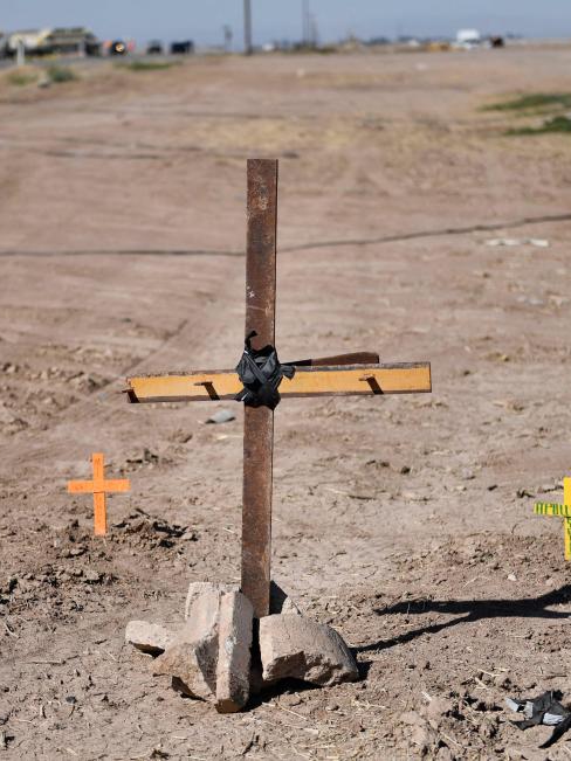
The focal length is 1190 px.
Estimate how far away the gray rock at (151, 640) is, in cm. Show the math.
Edge pixels: (125, 628), (170, 643)
True size ≈ 21.2 cm
Size in the image = sqrt((170 - 125)^2 + (643 - 628)^2) = 47 px
Depth = focal length * true size / size in the image = 1190 * 21.2 / 47 = 536.8 cm
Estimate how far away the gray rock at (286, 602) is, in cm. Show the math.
Edge pixels: (275, 581), (275, 613)
True size ≈ 14.4 cm
Size in the image = 613 - 581 = 32 px
Depth = focal length * true size / size in the image = 1190 * 14.4 / 32 = 535.5 cm
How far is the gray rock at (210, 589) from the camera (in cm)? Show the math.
Edge pixels: (183, 616), (237, 585)
True size ≈ 27.5 cm
Size in the image = sqrt((237 - 183)^2 + (616 - 585)^2) = 62 px
Depth = focal length * true size / size in the image = 1190 * 27.5 / 62 = 527.8 cm
